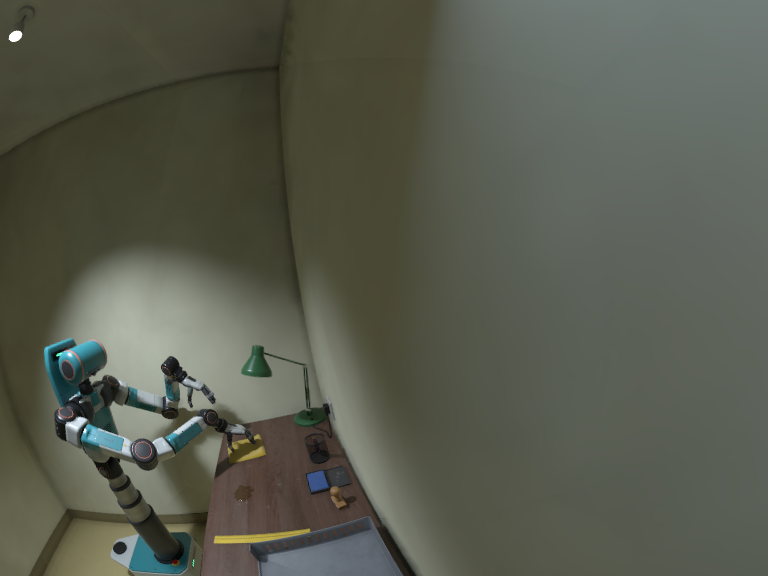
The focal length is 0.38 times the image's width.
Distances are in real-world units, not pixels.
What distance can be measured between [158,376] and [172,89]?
1.592 meters

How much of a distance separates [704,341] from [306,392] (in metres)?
1.458

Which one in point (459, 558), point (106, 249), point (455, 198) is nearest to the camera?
point (455, 198)

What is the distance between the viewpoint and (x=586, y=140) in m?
0.084

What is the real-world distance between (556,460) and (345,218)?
1.263 ft

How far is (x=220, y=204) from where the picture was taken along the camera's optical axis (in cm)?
126.9

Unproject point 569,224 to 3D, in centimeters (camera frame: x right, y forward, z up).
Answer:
(7.7, 10.3, 2.6)

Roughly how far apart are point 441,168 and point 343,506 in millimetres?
939

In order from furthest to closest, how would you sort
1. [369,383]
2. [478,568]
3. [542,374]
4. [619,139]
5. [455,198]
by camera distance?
[369,383] > [478,568] > [455,198] > [542,374] > [619,139]

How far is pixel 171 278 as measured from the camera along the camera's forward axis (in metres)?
1.196

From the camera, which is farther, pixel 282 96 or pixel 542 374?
pixel 282 96

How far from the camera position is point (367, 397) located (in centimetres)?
48.8

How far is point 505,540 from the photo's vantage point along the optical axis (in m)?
0.160

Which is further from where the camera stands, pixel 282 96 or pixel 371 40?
pixel 282 96

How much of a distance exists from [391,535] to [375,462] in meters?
0.300

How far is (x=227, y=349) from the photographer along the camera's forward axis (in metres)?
1.321

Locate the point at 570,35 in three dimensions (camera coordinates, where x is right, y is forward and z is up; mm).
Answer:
(75, 69, 102)

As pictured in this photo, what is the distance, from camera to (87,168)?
929 mm

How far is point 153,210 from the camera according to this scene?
1132 millimetres

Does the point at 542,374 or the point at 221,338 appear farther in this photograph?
the point at 221,338

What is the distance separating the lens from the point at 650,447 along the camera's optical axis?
0.228 feet

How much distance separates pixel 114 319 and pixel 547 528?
1.789m

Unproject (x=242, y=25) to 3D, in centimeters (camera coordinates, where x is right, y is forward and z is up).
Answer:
(-66.2, 86.3, 122.8)
